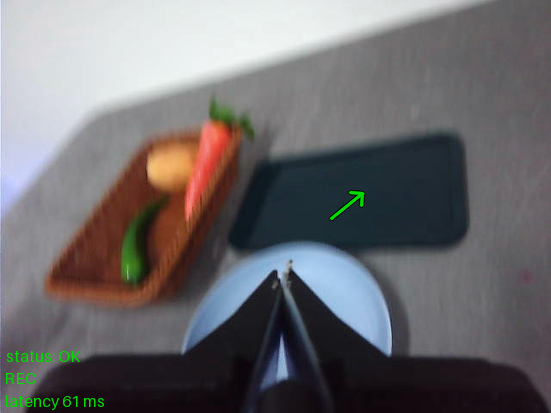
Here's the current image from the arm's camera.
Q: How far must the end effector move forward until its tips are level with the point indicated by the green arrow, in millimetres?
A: 313 mm
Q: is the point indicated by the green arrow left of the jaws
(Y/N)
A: N
